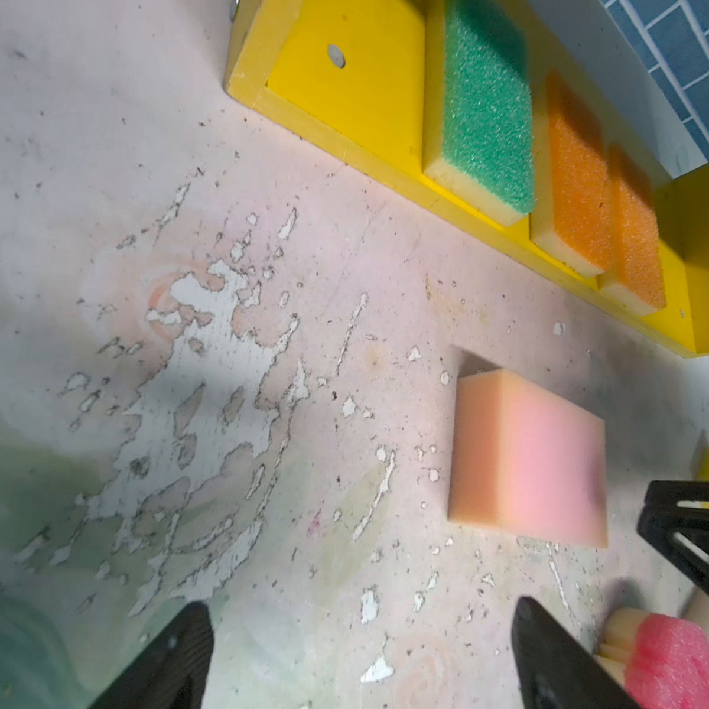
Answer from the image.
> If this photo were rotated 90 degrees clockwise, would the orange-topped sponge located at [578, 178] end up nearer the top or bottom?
bottom
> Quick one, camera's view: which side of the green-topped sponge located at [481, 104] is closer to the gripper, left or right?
left
